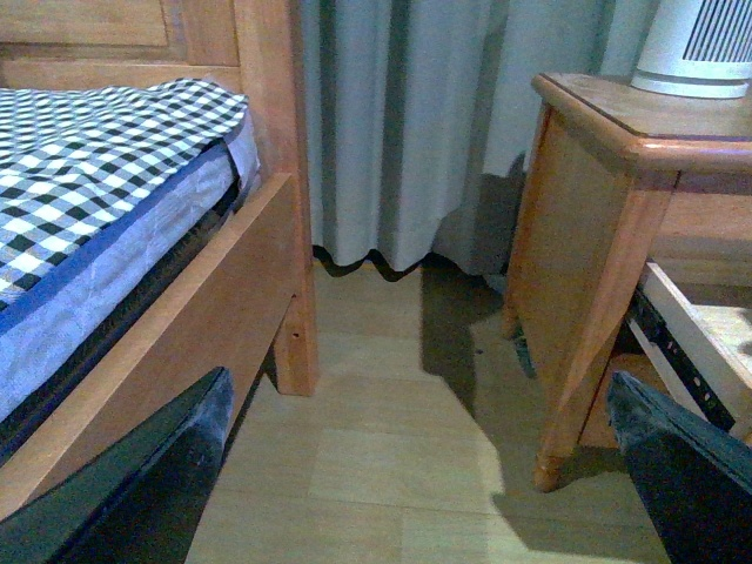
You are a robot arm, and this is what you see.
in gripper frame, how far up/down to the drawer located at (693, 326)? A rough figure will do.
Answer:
Go 14 cm down.
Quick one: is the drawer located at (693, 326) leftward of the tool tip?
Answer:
no
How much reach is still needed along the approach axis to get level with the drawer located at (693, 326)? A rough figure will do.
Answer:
I'd say 22 cm.
